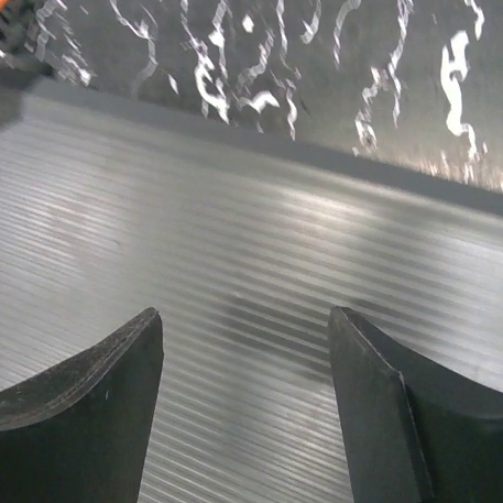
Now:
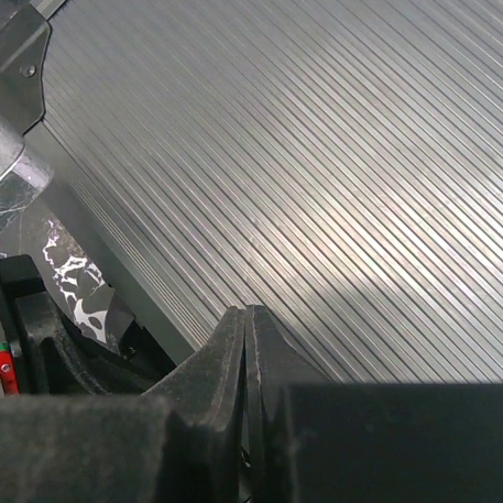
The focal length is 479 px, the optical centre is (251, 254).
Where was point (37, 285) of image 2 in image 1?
moved
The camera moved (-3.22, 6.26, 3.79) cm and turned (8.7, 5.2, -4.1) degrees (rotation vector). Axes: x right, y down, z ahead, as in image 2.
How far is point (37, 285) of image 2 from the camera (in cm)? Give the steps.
Same point in image 1: it moved, so can't triangulate
Depth ≈ 15.8 cm
